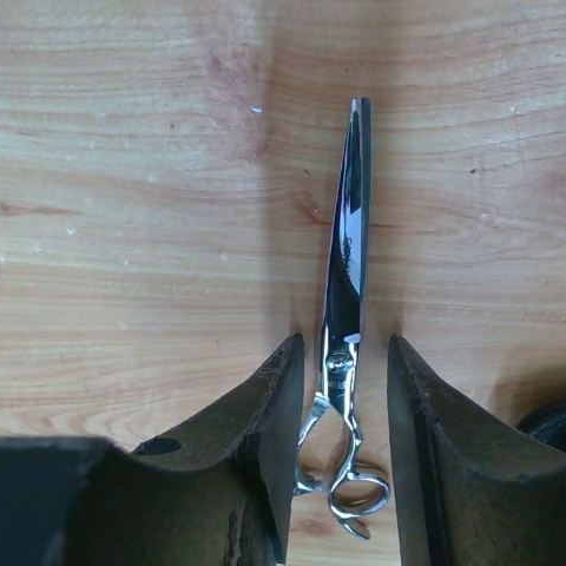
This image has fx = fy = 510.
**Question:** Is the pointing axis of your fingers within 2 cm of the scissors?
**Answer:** no

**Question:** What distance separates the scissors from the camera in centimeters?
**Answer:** 12.5 cm

